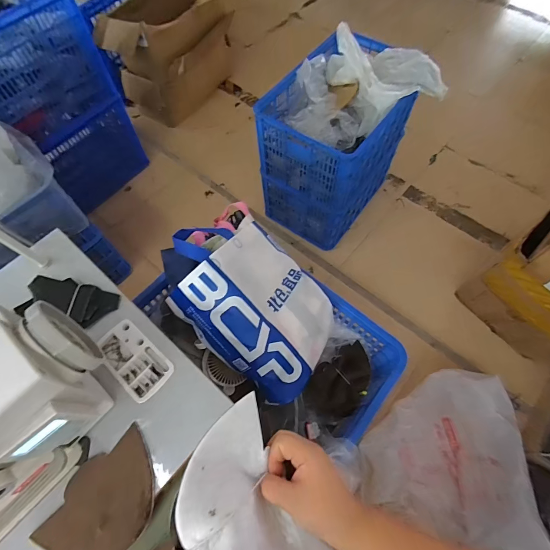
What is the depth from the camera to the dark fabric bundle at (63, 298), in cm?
60.2
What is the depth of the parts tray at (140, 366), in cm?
58.3
